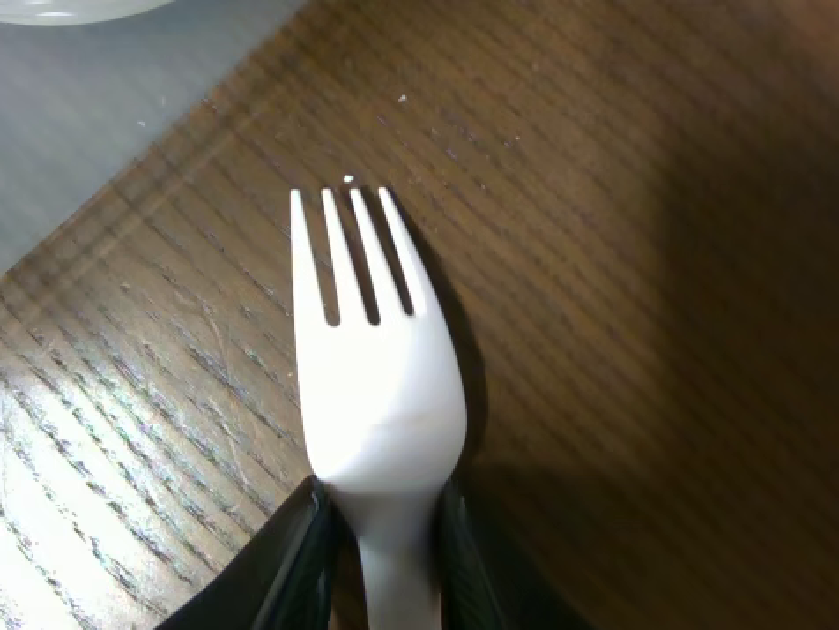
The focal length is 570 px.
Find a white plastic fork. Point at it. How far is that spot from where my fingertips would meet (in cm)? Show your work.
Where the fingertips would meet: pixel (381, 526), depth ≈ 9.5 cm
White plastic fork: pixel (378, 369), depth ≈ 9.7 cm
Forward = object depth - fingertip depth = 9.7 - 9.5 = 0.2 cm
Right of the fingertips ≈ -0.1 cm
Down from the fingertips ≈ -2.6 cm
Total distance = sqrt(forward^2 + right^2 + down^2) = sqrt(0.2^2 + (-0.1)^2 + (-2.6)^2) = 2.6 cm
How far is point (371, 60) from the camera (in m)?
0.10
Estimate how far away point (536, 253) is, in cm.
9.9
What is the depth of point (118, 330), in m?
0.10
